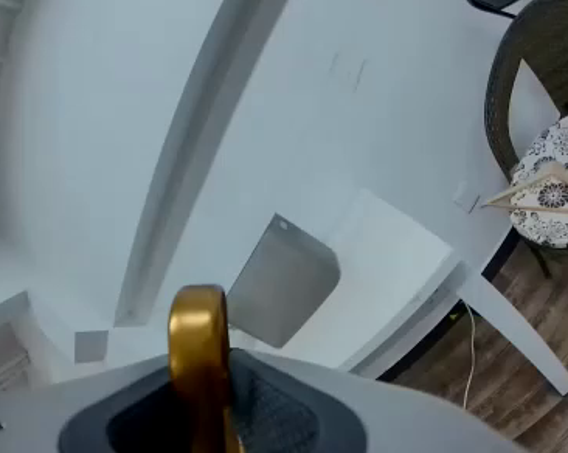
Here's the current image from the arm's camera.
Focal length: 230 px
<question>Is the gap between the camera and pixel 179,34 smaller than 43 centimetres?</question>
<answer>No.</answer>
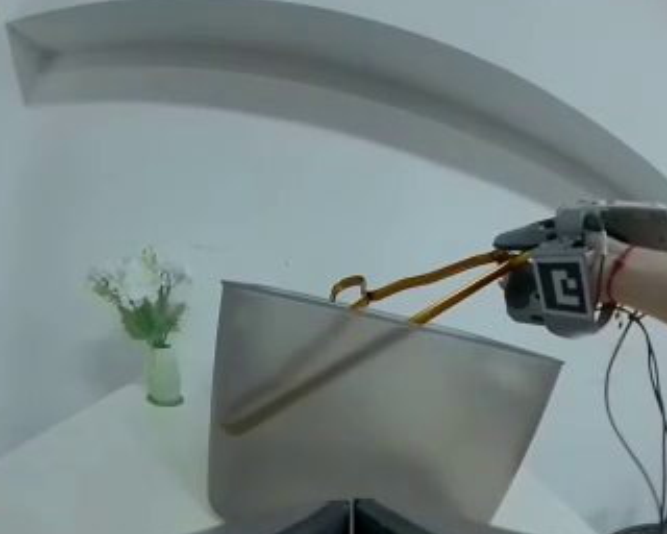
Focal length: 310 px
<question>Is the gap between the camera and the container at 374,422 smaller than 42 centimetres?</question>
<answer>Yes.</answer>
